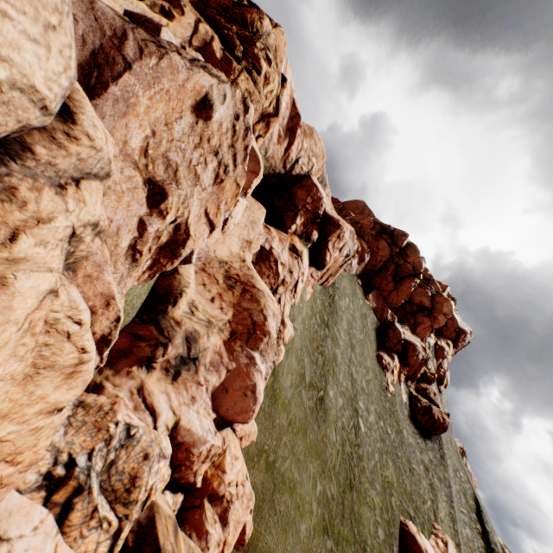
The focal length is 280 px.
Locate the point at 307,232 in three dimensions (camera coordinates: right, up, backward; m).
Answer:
(2.51, 3.64, -22.61)

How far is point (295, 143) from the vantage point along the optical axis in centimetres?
2094

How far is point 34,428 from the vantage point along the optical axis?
416 centimetres

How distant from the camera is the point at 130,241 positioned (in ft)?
22.8

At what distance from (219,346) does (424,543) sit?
32.1 meters

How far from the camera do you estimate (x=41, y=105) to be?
240 cm

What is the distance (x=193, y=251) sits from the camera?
28.5 feet

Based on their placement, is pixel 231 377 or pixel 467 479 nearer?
pixel 231 377

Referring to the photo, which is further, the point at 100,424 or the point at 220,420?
the point at 220,420

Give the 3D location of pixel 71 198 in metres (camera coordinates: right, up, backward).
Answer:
(-2.41, 0.92, -3.25)

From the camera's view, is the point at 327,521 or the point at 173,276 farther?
the point at 327,521

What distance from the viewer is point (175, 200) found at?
7113mm

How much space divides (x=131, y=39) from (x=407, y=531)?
3983cm

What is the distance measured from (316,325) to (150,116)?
888 inches

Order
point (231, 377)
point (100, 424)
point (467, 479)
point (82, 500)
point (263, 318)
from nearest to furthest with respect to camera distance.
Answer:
1. point (82, 500)
2. point (100, 424)
3. point (231, 377)
4. point (263, 318)
5. point (467, 479)

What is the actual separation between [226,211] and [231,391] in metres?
7.08

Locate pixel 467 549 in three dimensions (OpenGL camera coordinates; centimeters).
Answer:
(3155, -4514, -4578)

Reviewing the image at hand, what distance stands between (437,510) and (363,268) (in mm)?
32307

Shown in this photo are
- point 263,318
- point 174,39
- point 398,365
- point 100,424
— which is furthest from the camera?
point 398,365

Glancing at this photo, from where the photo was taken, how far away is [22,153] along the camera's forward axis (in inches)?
108

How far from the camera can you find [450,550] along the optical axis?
29.6 m

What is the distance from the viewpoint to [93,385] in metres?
7.81

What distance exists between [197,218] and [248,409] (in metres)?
7.69
